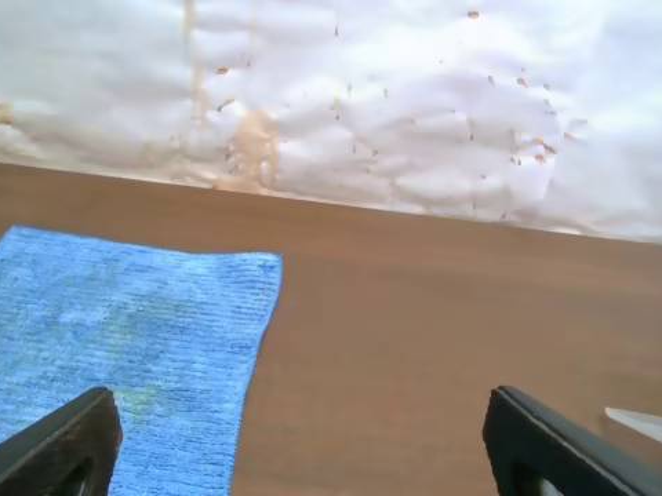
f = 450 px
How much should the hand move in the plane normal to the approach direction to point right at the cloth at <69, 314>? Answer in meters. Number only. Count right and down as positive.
-0.199, 0.139
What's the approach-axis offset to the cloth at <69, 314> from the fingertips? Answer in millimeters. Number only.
222
